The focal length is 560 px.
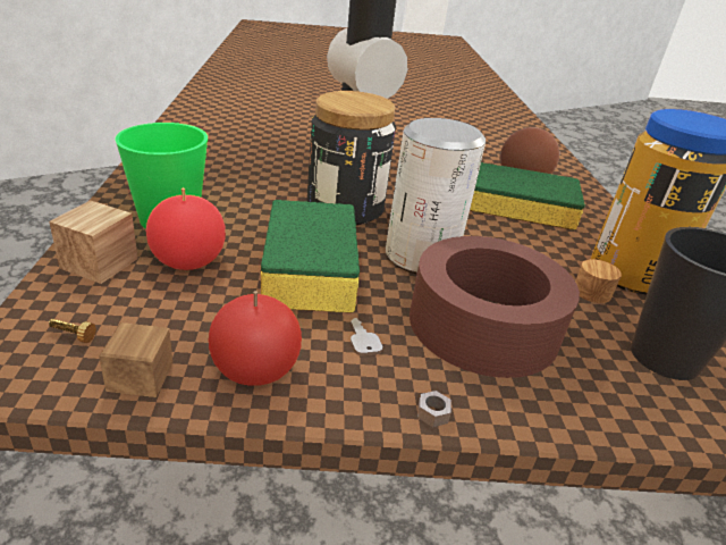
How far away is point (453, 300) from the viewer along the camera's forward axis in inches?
15.24

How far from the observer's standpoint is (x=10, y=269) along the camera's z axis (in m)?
1.953

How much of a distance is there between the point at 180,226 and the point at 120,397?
144 millimetres

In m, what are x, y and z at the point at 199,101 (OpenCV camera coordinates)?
(-0.253, -0.263, 0.847)

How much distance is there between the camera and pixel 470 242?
1.504 feet

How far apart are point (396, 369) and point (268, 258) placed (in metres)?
0.127

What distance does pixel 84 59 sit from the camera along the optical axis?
2461 millimetres

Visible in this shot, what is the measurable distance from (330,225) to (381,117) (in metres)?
0.114

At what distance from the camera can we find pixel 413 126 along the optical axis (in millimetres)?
457

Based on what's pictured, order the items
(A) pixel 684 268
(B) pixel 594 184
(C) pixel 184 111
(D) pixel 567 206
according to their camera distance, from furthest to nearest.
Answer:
(C) pixel 184 111 > (B) pixel 594 184 > (D) pixel 567 206 > (A) pixel 684 268

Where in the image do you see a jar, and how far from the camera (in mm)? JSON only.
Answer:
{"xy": [352, 151], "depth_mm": 513}

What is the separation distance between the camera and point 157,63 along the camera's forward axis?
2.639 meters

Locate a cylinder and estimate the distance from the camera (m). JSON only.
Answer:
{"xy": [597, 281], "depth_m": 0.482}

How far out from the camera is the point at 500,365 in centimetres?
39.3

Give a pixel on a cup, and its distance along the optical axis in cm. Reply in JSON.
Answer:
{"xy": [161, 169], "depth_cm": 46.8}

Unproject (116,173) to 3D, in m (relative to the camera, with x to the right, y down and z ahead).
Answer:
(-0.276, -0.111, 0.608)

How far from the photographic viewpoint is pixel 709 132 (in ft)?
1.437

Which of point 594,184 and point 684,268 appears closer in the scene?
point 684,268

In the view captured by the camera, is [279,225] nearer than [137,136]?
Yes

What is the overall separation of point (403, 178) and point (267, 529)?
1.060 metres
